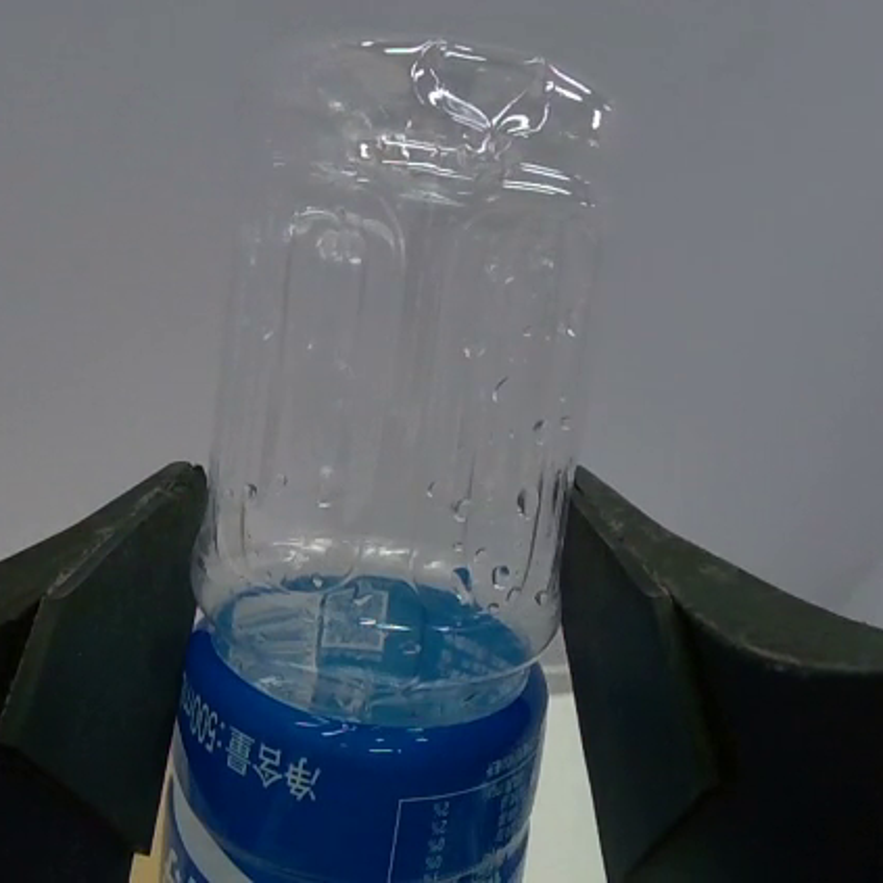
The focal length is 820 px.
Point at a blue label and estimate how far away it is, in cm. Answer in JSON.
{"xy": [284, 794], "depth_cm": 10.9}
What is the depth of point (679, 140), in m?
0.519
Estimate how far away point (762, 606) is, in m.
0.084
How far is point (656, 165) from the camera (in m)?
0.524
